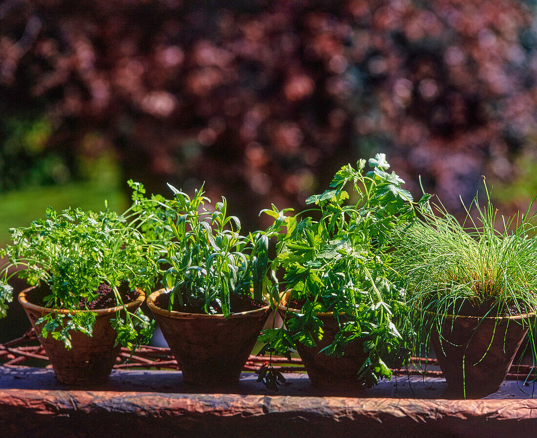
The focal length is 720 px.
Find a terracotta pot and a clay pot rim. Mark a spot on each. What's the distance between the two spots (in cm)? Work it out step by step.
Terracotta pot: pixel (84, 346), depth ≈ 81.4 cm
Clay pot rim: pixel (68, 311), depth ≈ 78.8 cm
Offset across the image ≈ 4.4 cm
Depth offset = 81.4 - 78.8 = 2.6 cm
Straight-line distance = √(offset across the image² + depth offset²) = √(4.4² + 2.6²) = 5.1 cm
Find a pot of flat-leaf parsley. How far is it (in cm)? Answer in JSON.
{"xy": [344, 281], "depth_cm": 75.9}
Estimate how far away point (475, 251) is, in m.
0.797
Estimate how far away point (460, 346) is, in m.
0.767
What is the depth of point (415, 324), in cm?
77.6
